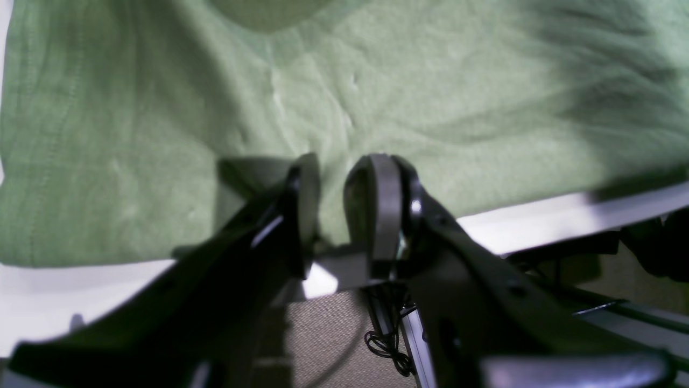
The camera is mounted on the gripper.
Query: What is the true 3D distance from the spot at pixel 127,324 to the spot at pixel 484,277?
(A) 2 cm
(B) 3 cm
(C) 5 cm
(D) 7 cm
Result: (D) 7 cm
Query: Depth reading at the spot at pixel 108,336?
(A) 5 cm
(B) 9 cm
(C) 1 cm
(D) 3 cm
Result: (A) 5 cm
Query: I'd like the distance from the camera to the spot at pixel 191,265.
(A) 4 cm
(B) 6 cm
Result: (B) 6 cm
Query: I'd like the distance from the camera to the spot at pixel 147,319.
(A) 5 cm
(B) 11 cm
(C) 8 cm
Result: (A) 5 cm
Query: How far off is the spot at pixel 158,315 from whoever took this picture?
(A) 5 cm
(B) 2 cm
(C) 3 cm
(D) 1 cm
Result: (A) 5 cm
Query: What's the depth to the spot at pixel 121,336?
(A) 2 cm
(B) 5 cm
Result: (B) 5 cm
